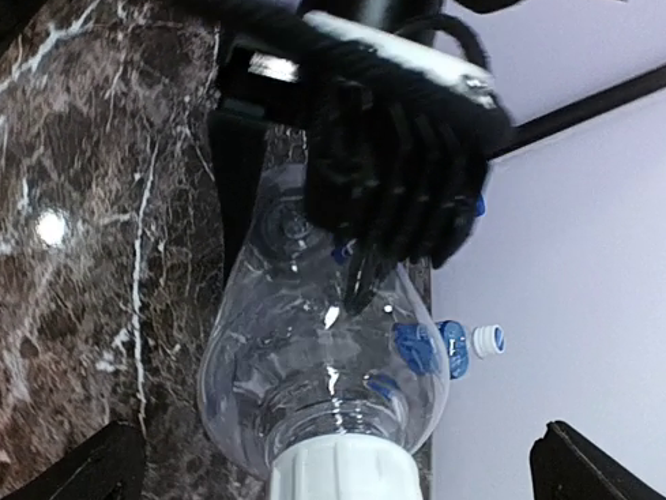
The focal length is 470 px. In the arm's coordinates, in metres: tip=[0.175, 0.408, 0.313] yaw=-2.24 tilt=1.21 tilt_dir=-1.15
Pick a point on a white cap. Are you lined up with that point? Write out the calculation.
White cap: at (341, 488)
Where the gripper would land, going straight down: (340, 455)
Gap right in the image ≈ -0.019 m
Gap up in the image ≈ -0.007 m
Image right, in the arm's axes = (cos(yaw), sin(yaw)) = (cos(-2.24), sin(-2.24)) = (-0.620, -0.784)
Image up, in the arm's axes = (-sin(yaw), cos(yaw)) = (0.784, -0.620)
Move = gap right × image right + gap up × image up = -0.019 × (-0.620, -0.784) + (-0.007) × (0.784, -0.620) = (0.006, 0.019) m
New position = tip + move = (0.175, 0.408) + (0.006, 0.019) = (0.181, 0.427) m
Distance to move = √(0.006² + 0.019²) = 0.01992 m
Lined up (within 0.02 m)? 0.01992 < 0.02, so yes
